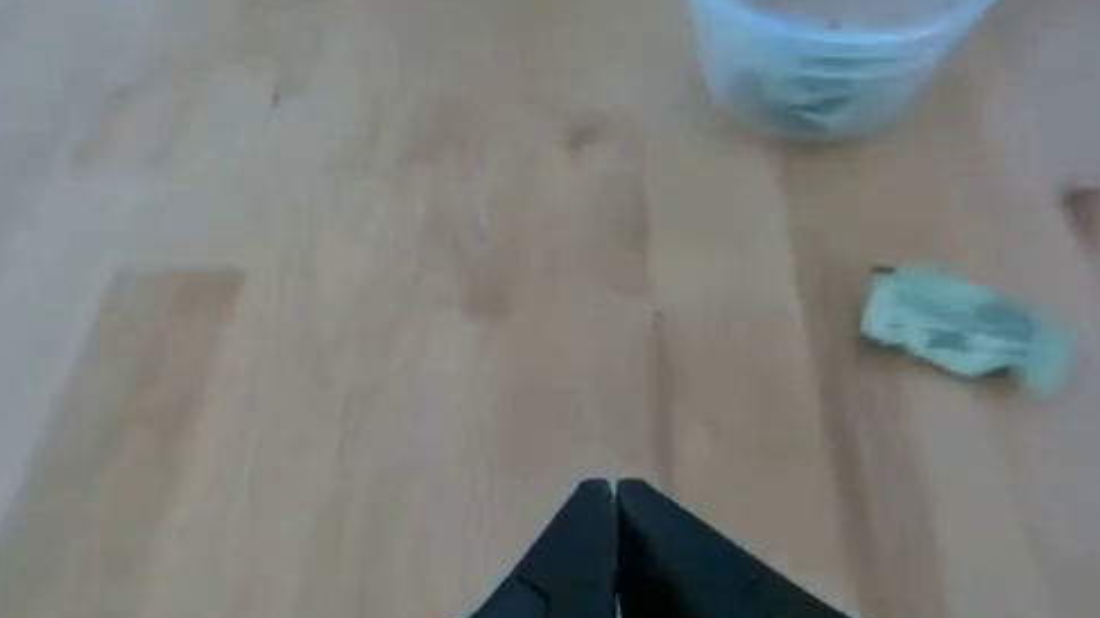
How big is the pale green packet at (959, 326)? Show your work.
Real size ≈ 5.8 cm
Edge pixels: (873, 293), (1067, 368)
Size in pixels = √((1067 - 873)² + (368 - 293)²) = 208 px
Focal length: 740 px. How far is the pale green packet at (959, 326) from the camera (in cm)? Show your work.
Depth = focal length · real size / size in pixels = 740 · 5.8 / 208 = 20.6 cm
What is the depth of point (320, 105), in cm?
29.9
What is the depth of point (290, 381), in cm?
22.8
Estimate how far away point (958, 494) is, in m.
0.20
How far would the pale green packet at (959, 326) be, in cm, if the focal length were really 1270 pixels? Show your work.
Depth = focal length · real size / size in pixels = 1270 · 5.8 / 208 = 35.4 cm
